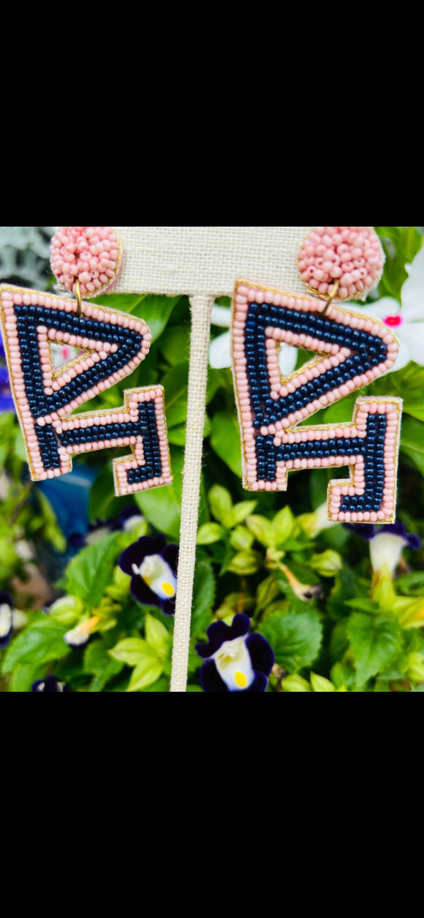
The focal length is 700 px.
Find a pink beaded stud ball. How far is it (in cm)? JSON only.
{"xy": [341, 262], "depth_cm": 18.3}
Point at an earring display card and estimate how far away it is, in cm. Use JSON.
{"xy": [207, 258], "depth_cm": 19.7}
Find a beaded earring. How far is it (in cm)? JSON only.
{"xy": [320, 378], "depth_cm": 19.0}
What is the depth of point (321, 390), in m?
0.191
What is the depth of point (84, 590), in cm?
26.0
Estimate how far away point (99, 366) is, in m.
0.196
